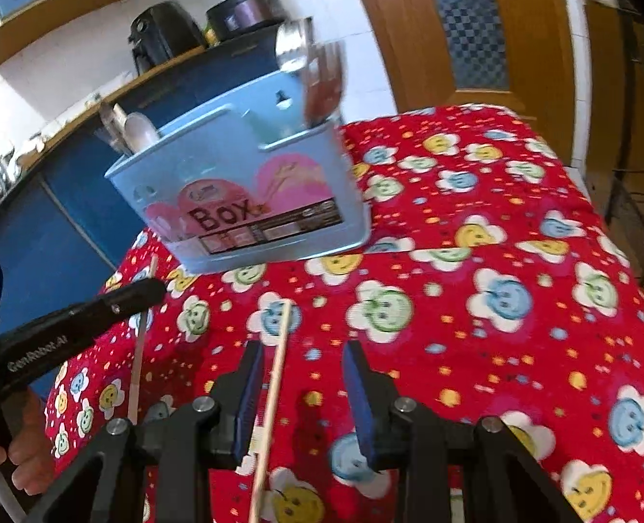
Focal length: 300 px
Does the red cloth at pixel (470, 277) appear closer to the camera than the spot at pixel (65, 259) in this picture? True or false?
true

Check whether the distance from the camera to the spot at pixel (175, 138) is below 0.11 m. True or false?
false

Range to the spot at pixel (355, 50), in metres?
1.088

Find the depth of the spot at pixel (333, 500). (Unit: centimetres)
10.8

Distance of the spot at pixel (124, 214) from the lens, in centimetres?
57.4

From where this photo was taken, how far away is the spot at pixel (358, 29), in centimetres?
99.8

